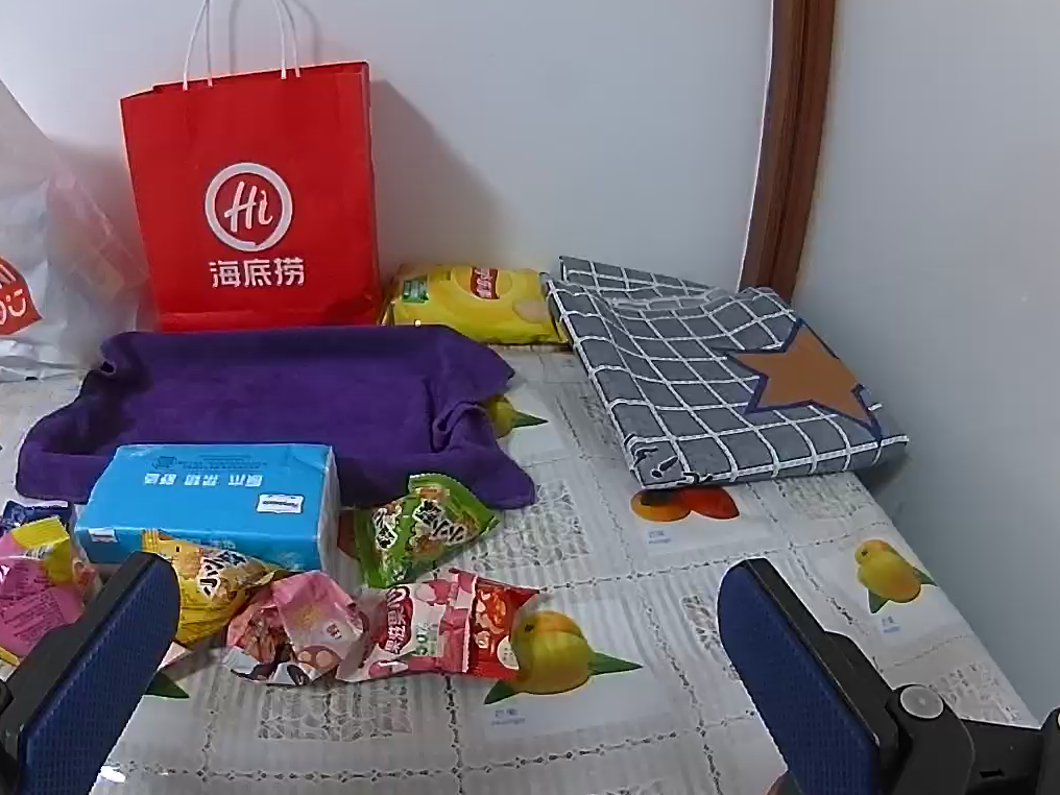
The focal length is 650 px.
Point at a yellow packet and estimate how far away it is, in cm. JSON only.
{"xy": [486, 305], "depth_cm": 63.9}
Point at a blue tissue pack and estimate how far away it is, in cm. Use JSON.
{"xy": [266, 503], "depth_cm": 35.5}
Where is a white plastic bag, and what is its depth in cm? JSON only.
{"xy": [17, 267], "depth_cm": 51.3}
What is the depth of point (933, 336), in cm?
44.3
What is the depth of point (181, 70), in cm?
56.7
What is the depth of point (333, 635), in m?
0.306
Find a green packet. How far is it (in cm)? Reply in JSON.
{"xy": [405, 535], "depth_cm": 36.9}
